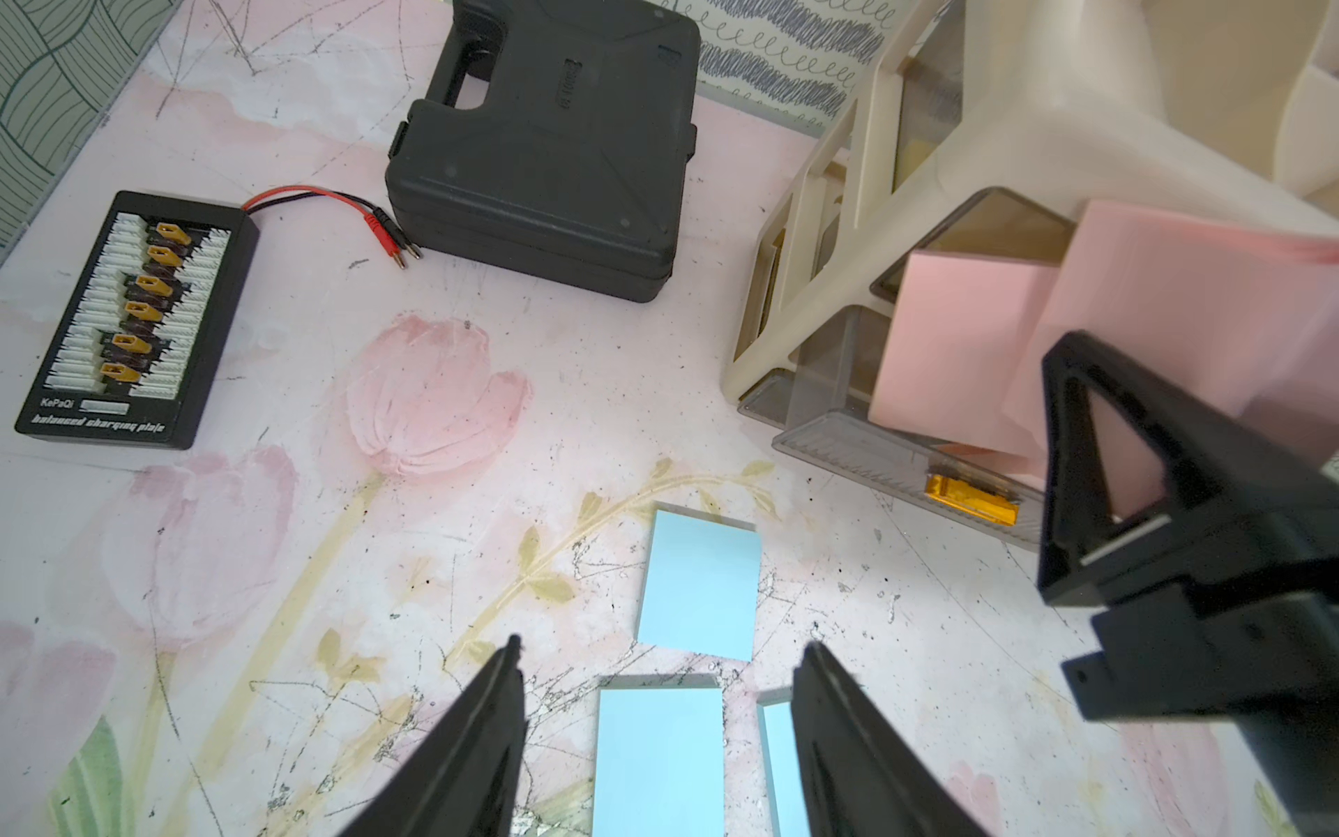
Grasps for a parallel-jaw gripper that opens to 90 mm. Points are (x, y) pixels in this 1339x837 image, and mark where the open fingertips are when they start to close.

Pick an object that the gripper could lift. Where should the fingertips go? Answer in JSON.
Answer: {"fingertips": [[669, 657], [683, 508]]}

